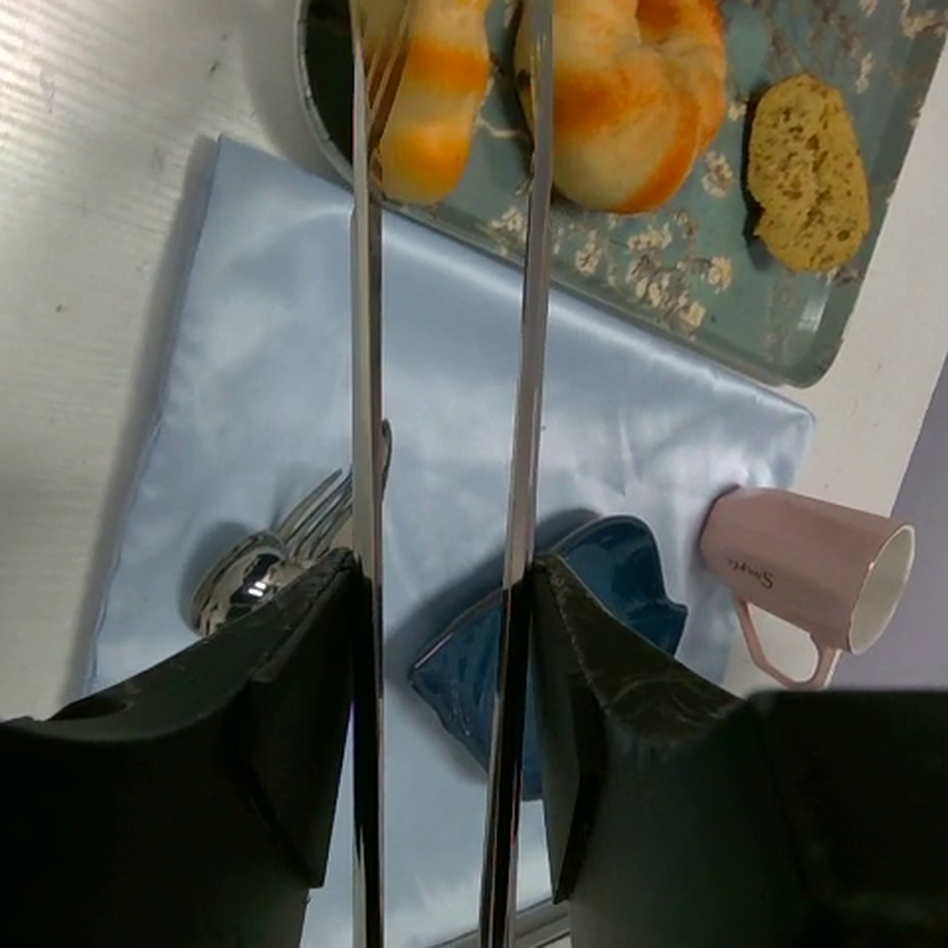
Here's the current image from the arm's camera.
(1) Estimate the camera-relative 3D coordinates of the flat slice. Units: meters. Axes: x right, y down, z forward.
Solution: [0.181, -0.166, 0.420]
